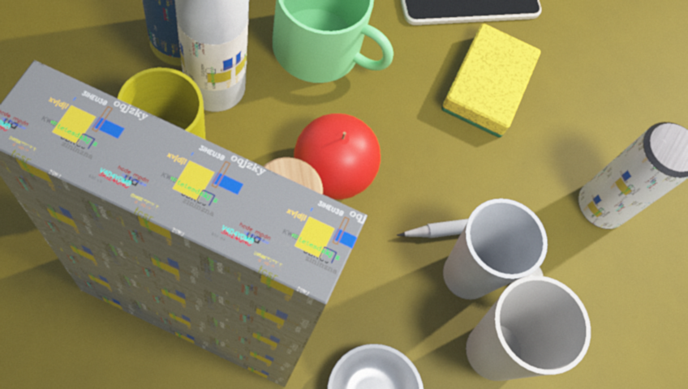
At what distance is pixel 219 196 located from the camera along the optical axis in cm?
37.2

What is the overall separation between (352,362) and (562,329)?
0.178 m

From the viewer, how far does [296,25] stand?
0.670 m

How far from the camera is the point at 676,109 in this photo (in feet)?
2.620

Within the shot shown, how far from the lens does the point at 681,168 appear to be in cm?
60.9

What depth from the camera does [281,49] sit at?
0.725m

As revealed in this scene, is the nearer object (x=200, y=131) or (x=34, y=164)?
(x=34, y=164)

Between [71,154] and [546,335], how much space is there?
1.393 ft

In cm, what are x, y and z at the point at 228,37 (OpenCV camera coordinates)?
(-9.7, -13.1, 60.9)

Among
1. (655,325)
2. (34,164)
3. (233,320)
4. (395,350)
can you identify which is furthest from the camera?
(655,325)

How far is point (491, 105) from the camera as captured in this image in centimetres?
73.4

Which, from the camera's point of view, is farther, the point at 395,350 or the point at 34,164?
the point at 395,350

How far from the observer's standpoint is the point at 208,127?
0.709 m

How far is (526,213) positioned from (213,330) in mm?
270

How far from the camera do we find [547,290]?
58.8cm

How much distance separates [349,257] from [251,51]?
0.786 feet

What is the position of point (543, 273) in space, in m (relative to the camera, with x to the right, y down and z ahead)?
(0.192, 0.076, 0.700)

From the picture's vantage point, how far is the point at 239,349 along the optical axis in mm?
560

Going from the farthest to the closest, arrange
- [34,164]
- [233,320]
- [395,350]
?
[395,350] → [233,320] → [34,164]

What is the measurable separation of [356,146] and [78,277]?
256mm

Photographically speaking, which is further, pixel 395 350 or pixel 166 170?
pixel 395 350

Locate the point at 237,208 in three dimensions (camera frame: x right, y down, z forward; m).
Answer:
(-0.054, 0.007, 0.371)

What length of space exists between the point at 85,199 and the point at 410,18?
1.624 feet
